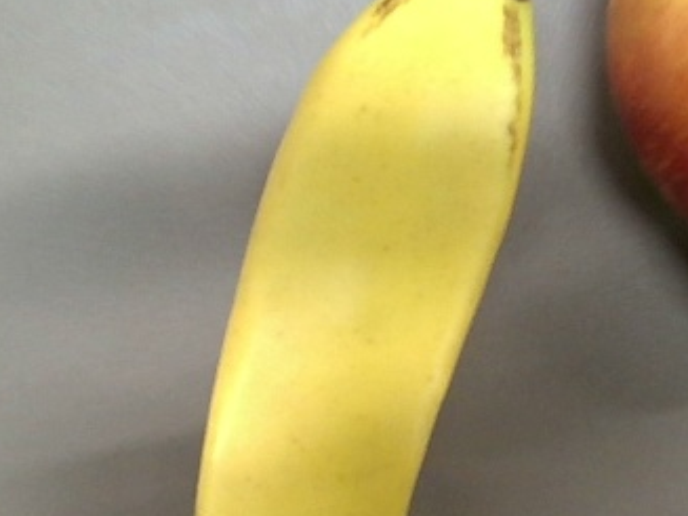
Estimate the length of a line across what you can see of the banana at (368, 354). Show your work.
True size ≈ 3.3 cm
Endpoints: (230, 318), (448, 376)
Apparent size = √((448 - 230)² + (376 - 318)²) = 226 px
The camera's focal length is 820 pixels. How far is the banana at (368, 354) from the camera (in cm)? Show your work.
Distance = focal length × true size / apparent size = 820 × 3.3 / 226 = 12.0 cm
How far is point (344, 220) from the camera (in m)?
0.114
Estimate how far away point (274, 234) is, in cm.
11.5
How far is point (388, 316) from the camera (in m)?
0.116
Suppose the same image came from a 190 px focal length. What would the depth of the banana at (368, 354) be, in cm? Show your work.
Distance = focal length × true size / apparent size = 190 × 3.3 / 226 = 2.8 cm
